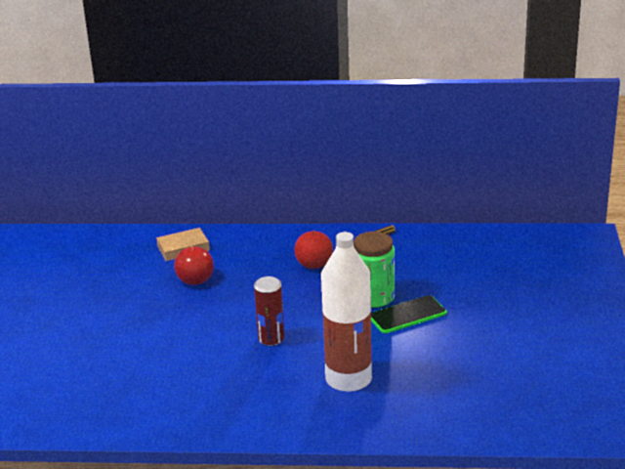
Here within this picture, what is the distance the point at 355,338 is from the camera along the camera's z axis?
219.2cm

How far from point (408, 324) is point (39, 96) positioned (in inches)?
41.88

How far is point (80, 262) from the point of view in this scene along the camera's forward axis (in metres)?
2.68

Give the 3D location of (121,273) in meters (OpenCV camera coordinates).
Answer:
(-0.417, 0.084, 2.633)

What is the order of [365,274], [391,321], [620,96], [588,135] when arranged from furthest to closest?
[620,96] > [588,135] > [391,321] > [365,274]

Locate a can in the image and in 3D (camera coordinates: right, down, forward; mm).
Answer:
(269, 311), at (-84, 149, 2335)

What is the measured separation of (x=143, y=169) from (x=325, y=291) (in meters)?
0.91

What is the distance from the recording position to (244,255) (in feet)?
8.78

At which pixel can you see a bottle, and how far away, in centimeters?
(347,318), 216.5 centimeters

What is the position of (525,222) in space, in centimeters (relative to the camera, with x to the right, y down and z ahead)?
(51.9, -3.0, 292.8)

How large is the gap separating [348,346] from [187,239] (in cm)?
63.4

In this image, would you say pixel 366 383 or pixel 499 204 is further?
pixel 499 204

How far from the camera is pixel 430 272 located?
258.9cm

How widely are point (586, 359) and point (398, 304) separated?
397 mm

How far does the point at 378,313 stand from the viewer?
245.0 cm

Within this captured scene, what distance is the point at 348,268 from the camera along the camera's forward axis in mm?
2129

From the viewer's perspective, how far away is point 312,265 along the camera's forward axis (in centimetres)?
258.5

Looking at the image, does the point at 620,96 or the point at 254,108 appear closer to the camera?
the point at 254,108

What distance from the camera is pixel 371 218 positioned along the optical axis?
116.16 inches
